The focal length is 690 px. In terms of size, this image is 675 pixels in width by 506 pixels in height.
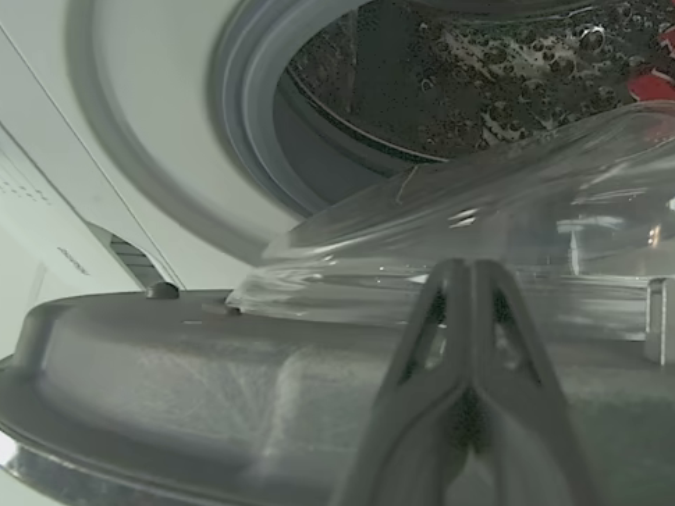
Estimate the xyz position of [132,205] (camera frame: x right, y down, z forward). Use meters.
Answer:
(-0.118, -0.027, 0.427)

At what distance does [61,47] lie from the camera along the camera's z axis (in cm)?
30.9

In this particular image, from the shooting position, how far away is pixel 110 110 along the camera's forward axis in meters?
0.364

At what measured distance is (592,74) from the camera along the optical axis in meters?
0.663

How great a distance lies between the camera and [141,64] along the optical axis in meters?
0.331

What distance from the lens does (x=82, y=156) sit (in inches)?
15.27

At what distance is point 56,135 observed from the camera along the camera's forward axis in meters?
0.375

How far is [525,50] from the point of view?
0.708 metres

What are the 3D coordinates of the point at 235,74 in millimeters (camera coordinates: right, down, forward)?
(-45, -81, 327)

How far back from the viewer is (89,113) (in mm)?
354

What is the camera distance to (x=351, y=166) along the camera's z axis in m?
0.478

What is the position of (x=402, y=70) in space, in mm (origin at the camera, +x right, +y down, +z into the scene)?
(64, -177, 675)
